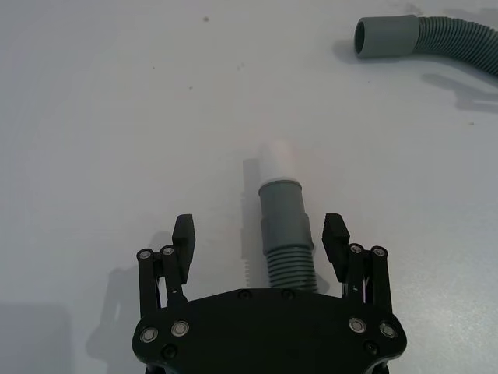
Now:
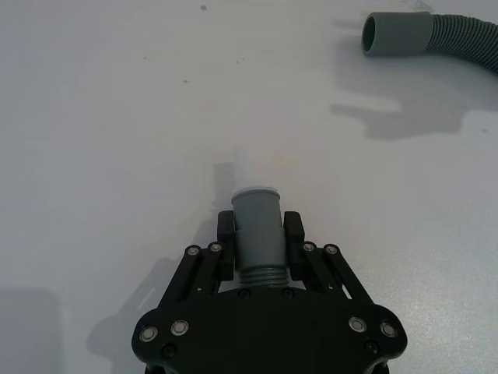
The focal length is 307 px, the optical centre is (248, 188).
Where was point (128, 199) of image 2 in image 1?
[140, 195]
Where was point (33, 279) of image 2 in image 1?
[61, 264]
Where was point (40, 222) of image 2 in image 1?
[65, 216]
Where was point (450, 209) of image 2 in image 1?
[435, 197]
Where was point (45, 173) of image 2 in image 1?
[69, 174]
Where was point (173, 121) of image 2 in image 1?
[178, 126]
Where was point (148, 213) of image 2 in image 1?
[158, 206]
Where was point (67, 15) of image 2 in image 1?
[83, 37]
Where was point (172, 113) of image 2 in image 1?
[177, 118]
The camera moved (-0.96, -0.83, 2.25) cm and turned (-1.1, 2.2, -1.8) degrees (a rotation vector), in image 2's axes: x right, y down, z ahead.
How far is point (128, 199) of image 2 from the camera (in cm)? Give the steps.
In image 1: (140, 195)
Lens distortion: small
With the camera's turn undone = (140, 195) rotated by (1.1, -2.2, 1.8) degrees = (127, 186)
Disparity in y = 186 - 199 = -13 px
Pixels from centre = 186 - 188 = -2 px
Depth = (focal length * move down - pixels from centre * move ahead) / disparity = (307 * (-0.83) - (-2) * 2.25) / (-13) = (-254.81 - (-4.5)) / (-13) = -250.31 / (-13) = 19.3 cm
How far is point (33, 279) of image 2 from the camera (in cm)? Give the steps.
In image 1: (61, 264)
Lens distortion: small
With the camera's turn undone = (61, 264) rotated by (1.1, -2.2, 1.8) degrees = (43, 253)
Disparity in y = 253 - 279 = -26 px
Pixels from centre = 253 - 188 = 65 px
Depth = (focal length * move down - pixels from centre * move ahead) / disparity = (307 * (-0.83) - 65 * 2.25) / (-26) = (-254.81 - 146.25) / (-26) = -401.06 / (-26) = 15.4 cm
